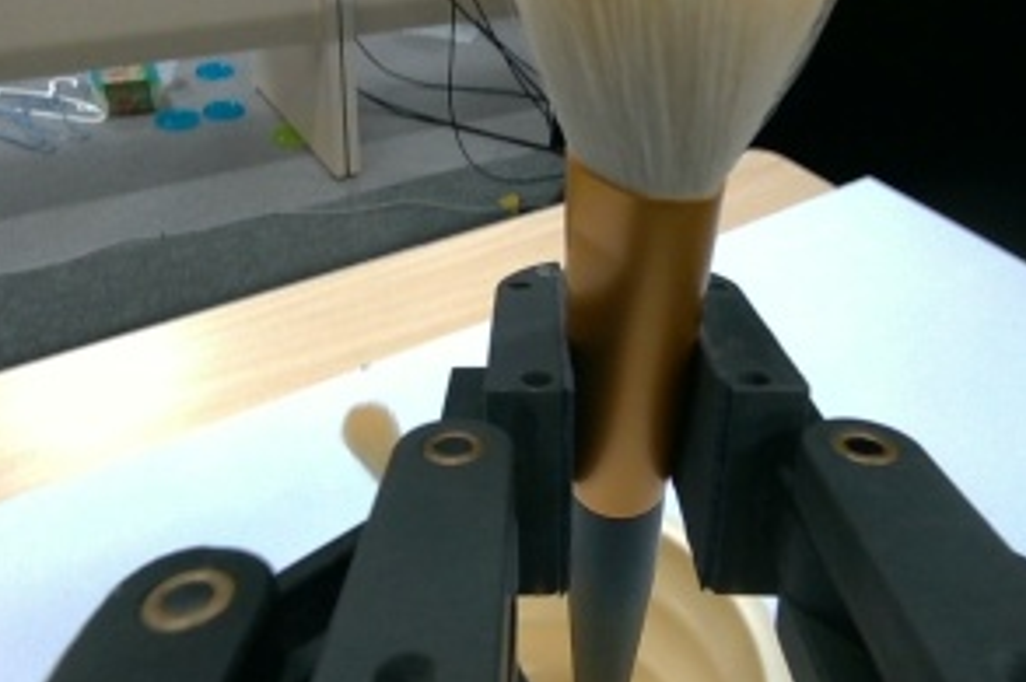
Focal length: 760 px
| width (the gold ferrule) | 14 mm |
